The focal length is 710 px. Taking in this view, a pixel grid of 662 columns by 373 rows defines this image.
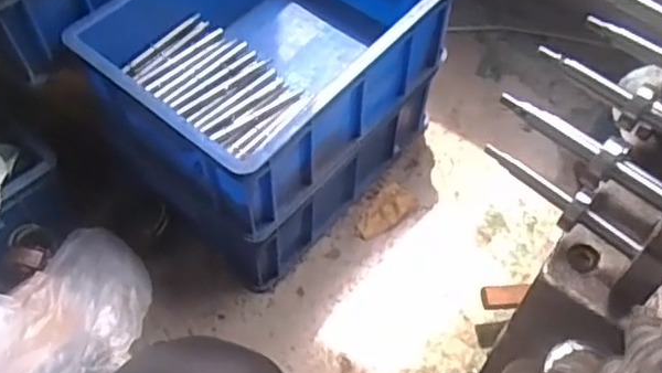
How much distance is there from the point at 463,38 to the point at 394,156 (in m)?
0.316

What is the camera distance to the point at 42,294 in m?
0.786

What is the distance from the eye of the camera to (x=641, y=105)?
1.441 feet

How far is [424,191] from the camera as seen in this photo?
102.5cm

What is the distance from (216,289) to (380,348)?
22.7cm

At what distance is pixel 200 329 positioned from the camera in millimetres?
913

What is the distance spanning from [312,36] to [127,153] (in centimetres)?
30.8

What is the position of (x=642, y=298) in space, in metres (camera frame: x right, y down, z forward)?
(0.192, 0.069, 0.439)

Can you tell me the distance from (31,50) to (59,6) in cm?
5.8

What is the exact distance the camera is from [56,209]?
2.995 feet

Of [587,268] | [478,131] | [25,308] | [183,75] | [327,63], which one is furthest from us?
[478,131]

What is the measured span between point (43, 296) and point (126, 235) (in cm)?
16.6

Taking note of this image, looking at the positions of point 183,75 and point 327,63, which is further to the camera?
point 327,63

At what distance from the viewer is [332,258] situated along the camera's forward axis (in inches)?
38.19

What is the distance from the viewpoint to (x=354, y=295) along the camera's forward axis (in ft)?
3.098

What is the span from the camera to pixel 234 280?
36.99 inches

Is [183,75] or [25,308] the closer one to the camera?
[25,308]

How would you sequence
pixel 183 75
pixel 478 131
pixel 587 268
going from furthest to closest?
pixel 478 131 > pixel 183 75 > pixel 587 268

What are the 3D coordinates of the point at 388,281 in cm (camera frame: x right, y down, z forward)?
(7.8, 12.8, 95.5)

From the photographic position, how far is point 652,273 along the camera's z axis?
42.9 centimetres

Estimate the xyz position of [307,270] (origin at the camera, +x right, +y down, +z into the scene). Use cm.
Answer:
(-3.2, 11.3, 95.8)

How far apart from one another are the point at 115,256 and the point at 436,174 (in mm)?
465
